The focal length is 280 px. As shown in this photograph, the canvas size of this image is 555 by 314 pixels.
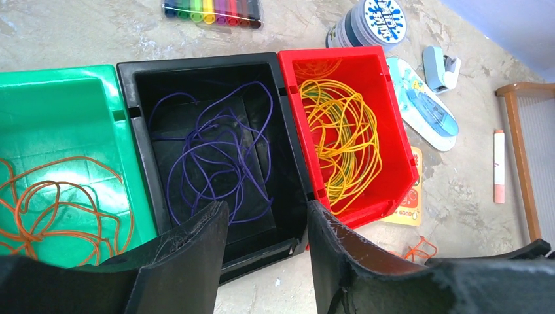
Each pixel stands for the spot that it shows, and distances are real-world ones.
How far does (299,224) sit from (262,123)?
9.8 centimetres

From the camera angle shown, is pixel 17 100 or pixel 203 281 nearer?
pixel 203 281

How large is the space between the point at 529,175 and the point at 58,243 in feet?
2.070

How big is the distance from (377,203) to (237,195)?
148 mm

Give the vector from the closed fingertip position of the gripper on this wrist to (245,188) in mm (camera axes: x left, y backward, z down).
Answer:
(28, -135, 4)

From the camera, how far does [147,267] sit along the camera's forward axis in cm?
6.2

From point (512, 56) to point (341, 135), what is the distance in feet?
1.458

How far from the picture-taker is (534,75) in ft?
1.809

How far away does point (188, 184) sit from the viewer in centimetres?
26.0

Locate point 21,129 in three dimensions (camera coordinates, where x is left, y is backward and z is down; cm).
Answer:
(20.4, -21.8, -2.4)

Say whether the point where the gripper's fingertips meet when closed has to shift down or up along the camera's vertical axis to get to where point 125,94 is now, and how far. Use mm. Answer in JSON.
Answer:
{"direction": "up", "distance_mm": 68}

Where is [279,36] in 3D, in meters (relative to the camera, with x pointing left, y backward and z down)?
(0.003, -0.329, -0.145)

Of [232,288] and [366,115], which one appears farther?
[366,115]

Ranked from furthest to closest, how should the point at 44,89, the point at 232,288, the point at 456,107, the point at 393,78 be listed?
the point at 456,107 > the point at 393,78 > the point at 232,288 > the point at 44,89

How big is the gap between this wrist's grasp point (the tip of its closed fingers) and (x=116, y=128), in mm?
113

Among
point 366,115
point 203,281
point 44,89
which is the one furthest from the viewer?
point 366,115

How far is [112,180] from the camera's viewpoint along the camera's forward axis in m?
0.240

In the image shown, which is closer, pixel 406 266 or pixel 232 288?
pixel 406 266

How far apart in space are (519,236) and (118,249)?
1.917 feet

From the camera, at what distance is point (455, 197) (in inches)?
16.30

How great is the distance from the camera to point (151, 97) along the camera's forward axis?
0.727ft

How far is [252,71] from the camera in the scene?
237 mm

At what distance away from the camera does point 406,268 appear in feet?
0.202

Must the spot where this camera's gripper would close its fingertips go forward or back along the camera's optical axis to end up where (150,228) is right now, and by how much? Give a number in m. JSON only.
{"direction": "forward", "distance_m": 0.032}

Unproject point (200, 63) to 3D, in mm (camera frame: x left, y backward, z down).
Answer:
(60, -207, -71)

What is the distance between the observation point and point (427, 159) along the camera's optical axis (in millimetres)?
400

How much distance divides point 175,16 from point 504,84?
21.89 inches
